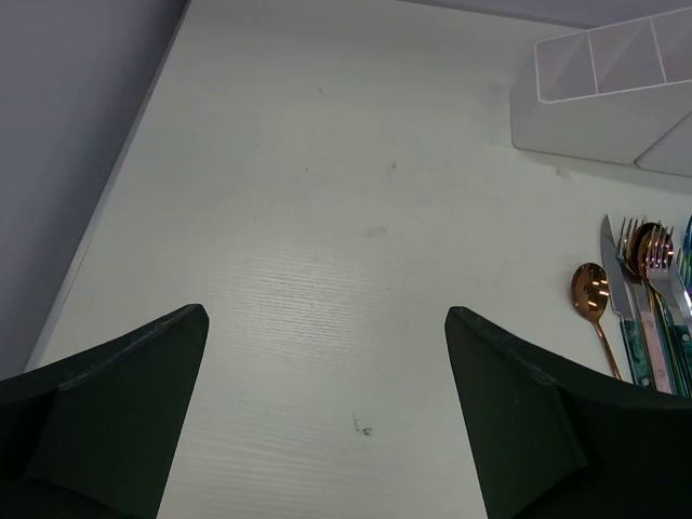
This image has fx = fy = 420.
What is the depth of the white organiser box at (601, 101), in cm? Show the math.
True size ≈ 13.5 cm
Edges: (601, 27), (601, 159)
Apparent size = 159 - 27 = 132 px
Distance from the camera = focal length × true size / apparent size = 420 × 13.5 / 132 = 43.0 cm
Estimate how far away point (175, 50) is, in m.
0.51
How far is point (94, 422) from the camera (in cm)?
8.3
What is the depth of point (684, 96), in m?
0.39
